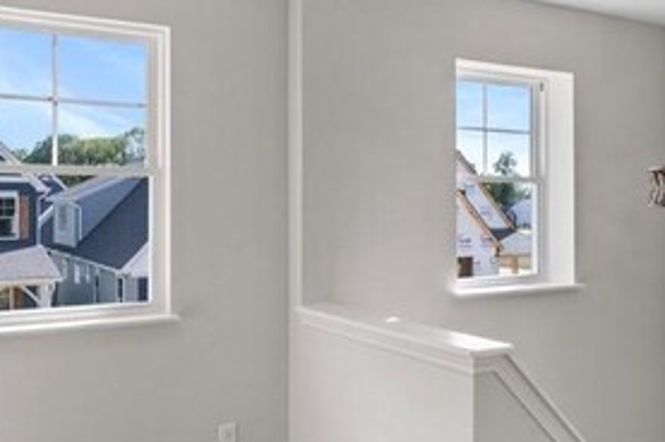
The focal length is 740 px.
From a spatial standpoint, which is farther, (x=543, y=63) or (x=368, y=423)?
(x=543, y=63)

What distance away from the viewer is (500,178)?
4.07 m

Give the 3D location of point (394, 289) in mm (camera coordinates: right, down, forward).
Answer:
(281, 312, 3428)

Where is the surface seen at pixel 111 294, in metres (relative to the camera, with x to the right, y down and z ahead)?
(-0.89, 0.29, 2.90)

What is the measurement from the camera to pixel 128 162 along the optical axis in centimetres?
291

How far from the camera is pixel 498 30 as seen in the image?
151 inches

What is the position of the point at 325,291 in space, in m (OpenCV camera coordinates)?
(-0.04, 0.30, 3.19)

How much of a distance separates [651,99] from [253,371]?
116 inches

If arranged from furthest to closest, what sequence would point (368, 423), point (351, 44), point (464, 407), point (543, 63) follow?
1. point (543, 63)
2. point (351, 44)
3. point (368, 423)
4. point (464, 407)

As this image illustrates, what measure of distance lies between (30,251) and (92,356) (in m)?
0.46

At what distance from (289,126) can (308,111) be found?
0.11 meters

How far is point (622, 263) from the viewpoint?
439 cm

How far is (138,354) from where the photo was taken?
9.33ft

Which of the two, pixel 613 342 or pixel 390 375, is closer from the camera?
pixel 390 375

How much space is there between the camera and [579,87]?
4189 mm

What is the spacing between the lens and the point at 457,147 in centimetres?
378

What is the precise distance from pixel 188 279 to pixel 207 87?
788 mm

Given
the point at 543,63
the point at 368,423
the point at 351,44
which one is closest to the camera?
the point at 368,423

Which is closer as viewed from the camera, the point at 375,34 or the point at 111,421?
the point at 111,421

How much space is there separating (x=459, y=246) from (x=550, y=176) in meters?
0.80

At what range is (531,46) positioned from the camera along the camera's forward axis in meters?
3.97

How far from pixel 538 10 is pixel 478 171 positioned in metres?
0.92

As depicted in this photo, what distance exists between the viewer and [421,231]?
351 centimetres
